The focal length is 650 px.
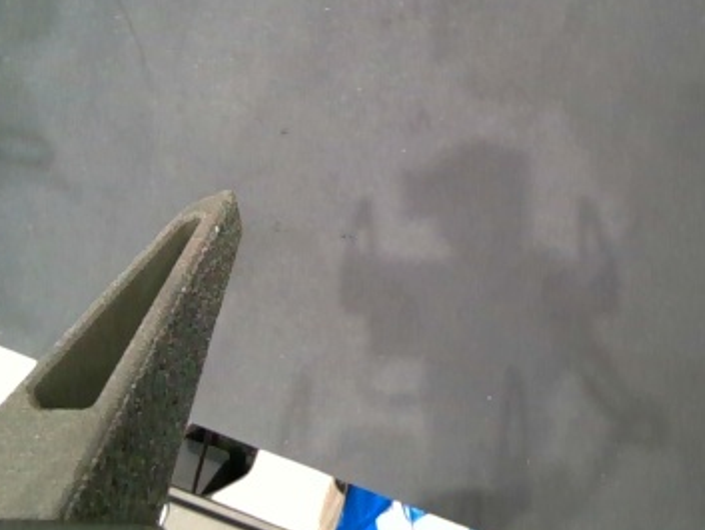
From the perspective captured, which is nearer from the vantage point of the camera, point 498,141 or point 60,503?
point 60,503

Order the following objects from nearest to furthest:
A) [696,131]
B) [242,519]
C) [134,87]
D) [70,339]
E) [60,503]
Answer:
[60,503]
[70,339]
[696,131]
[134,87]
[242,519]

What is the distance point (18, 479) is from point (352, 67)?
260mm

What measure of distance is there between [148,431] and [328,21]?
251mm

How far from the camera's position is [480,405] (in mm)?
323

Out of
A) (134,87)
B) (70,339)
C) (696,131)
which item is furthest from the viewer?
(134,87)

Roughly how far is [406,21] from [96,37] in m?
0.148

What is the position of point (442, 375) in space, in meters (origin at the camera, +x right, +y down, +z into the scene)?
(0.046, 0.055, 0.324)

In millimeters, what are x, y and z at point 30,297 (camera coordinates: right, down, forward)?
(-162, 16, 352)

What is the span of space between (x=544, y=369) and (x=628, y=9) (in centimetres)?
17.4

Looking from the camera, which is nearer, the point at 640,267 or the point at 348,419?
the point at 640,267

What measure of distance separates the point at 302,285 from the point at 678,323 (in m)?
0.184

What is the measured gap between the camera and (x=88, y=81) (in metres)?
0.326

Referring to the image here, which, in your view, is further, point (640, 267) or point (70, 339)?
point (640, 267)

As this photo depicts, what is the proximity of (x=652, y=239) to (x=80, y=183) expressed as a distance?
0.280 meters

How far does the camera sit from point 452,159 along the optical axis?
0.303 metres

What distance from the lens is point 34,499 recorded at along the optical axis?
69mm

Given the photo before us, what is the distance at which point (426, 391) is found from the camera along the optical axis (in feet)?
1.072

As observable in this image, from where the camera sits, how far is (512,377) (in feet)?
1.042

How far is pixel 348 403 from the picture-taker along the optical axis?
335 millimetres

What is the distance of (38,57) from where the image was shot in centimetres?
32.8

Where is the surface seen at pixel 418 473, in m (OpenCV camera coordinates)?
(0.035, 0.107, 0.336)

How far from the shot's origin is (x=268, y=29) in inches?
12.05
